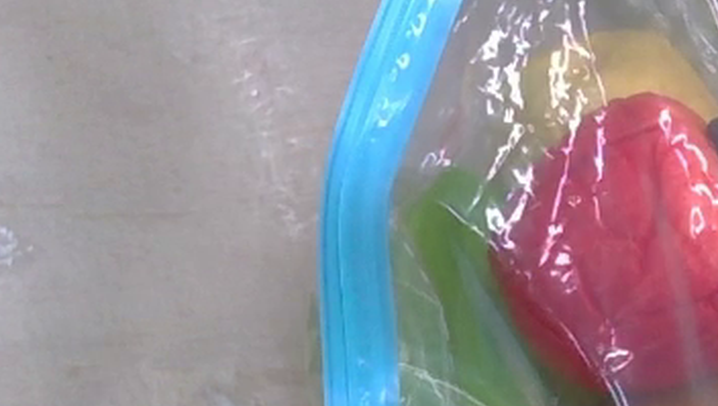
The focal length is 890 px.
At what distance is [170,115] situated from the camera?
338mm

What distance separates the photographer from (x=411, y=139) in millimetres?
154

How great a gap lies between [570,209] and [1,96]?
0.24 meters

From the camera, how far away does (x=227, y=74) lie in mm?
343

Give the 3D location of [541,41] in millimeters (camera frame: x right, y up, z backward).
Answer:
(36, 32, -174)

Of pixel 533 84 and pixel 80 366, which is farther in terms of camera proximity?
pixel 80 366

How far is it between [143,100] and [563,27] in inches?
7.78

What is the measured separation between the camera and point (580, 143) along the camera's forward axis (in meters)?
0.17

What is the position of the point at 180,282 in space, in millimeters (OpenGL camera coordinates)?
(-58, -27, -319)

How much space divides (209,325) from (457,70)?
0.18 meters

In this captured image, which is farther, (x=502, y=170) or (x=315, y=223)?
(x=315, y=223)

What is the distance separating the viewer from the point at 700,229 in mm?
158

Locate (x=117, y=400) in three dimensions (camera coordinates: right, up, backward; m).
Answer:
(-0.075, -0.064, -0.307)

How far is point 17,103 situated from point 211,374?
113 mm

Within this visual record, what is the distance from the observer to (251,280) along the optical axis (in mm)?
321

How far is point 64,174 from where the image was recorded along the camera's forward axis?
329 millimetres

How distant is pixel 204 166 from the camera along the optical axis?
332mm

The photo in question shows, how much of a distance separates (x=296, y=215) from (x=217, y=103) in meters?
0.05

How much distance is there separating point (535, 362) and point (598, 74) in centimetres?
6.0

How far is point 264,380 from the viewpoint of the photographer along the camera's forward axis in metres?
0.31

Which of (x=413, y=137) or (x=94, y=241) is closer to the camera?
(x=413, y=137)
